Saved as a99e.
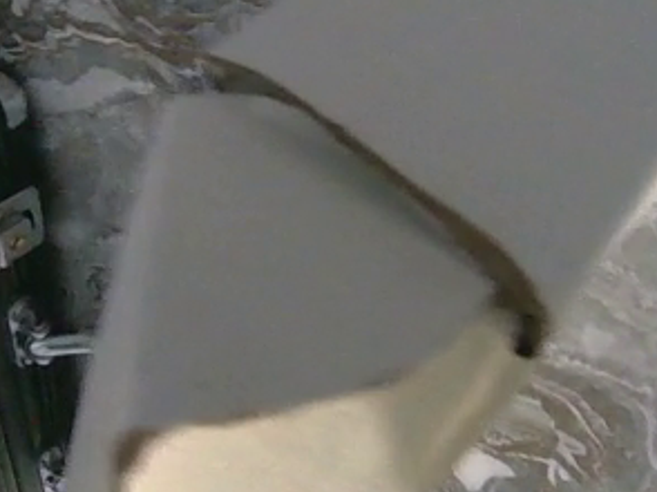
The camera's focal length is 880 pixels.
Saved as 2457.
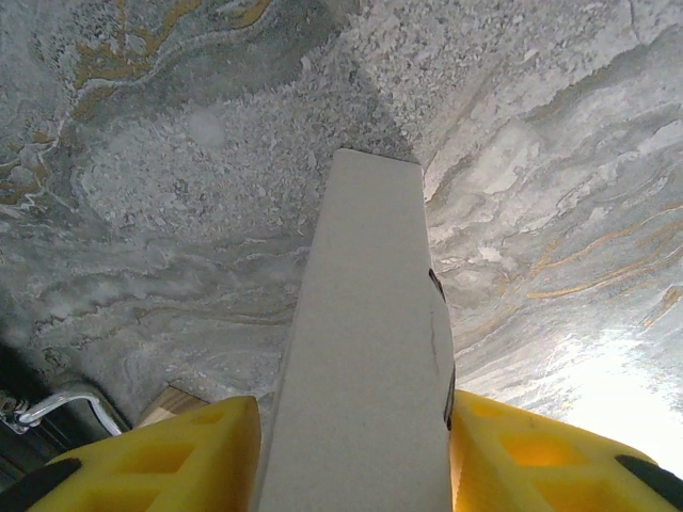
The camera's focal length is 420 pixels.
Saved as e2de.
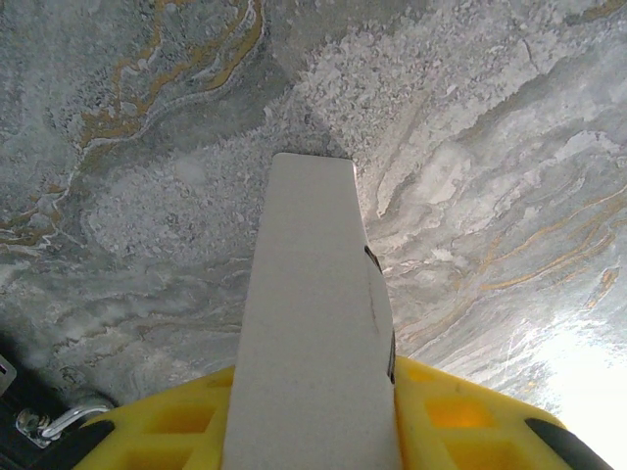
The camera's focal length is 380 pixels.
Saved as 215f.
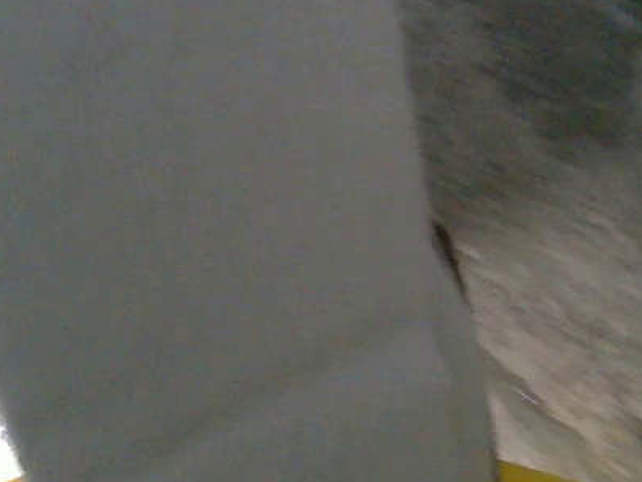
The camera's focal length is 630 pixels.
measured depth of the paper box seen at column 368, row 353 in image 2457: 0.08 meters
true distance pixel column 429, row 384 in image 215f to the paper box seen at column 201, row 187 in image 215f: 0.03 meters
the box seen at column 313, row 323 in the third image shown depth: 0.08 meters
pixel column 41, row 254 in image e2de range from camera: 0.18 meters
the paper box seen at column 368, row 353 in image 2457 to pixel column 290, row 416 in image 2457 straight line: 0.02 meters
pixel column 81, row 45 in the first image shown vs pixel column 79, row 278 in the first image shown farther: Pixel column 79, row 278 in the first image shown
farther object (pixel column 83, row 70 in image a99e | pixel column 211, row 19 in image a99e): Pixel column 83, row 70 in image a99e
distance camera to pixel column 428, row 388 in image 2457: 0.08 meters
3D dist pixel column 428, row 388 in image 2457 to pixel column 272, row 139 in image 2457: 0.09 meters
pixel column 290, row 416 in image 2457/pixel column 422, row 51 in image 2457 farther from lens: Pixel column 422, row 51 in image 2457
